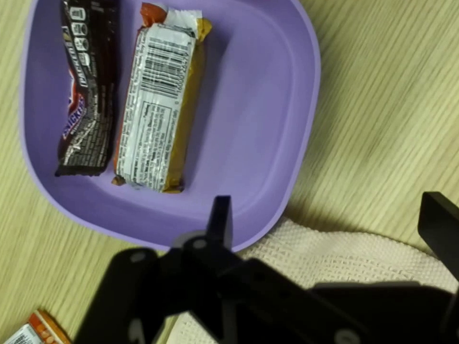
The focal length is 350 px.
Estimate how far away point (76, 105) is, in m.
0.234
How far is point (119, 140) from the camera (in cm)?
22.5
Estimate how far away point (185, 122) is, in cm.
22.7
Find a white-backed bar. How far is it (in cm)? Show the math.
Location: (156, 104)
Opposite edges: (127, 92), (195, 104)
Span in pixels = sqrt((195 - 127)^2 + (104 - 92)^2) = 69 px
True span ≈ 4.2 cm
Depth = focal length * true span / span in pixels = 350 * 4.2 / 69 = 21.3 cm
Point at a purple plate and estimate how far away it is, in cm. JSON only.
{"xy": [257, 120], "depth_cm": 24.0}
